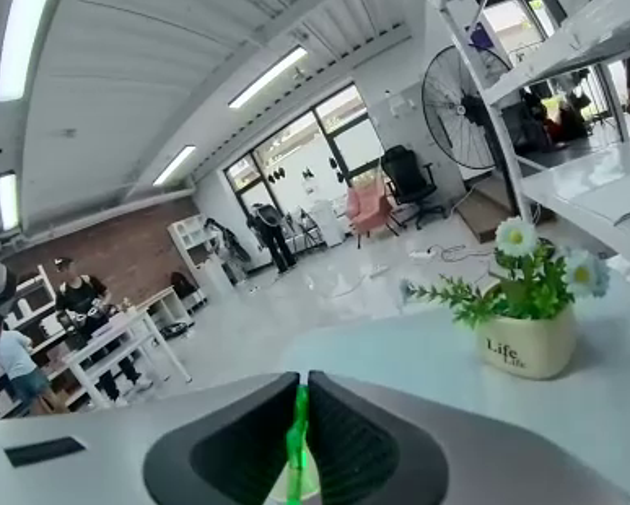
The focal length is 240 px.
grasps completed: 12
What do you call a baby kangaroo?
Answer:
A joey
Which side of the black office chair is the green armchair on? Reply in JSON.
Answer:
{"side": "left", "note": "the armchair is pink, not green"}
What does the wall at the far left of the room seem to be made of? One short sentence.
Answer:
It looks like it's made of brick.
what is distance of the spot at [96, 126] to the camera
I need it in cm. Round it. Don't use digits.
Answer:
Two hundred three centimetres.
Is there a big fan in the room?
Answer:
Yes, a large black one.
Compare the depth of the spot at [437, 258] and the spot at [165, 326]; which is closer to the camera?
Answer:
The spot at [437, 258].
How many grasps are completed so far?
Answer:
12 grasps
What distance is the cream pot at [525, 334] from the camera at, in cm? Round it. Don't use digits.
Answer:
Twenty centimetres.
